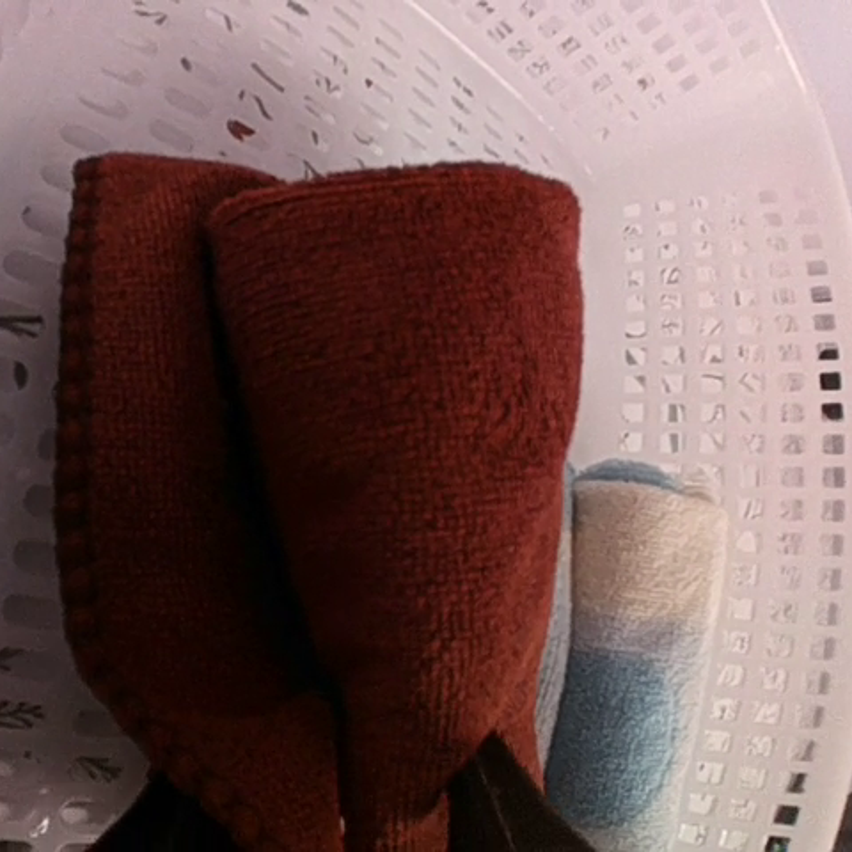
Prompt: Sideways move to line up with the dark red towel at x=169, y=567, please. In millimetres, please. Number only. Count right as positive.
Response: -20

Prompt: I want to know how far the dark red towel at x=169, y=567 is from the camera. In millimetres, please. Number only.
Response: 67

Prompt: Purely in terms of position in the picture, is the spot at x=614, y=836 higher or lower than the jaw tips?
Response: lower

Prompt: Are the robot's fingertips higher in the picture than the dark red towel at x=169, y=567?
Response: no

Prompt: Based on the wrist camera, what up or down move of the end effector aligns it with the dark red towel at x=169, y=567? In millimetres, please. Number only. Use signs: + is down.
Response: -42

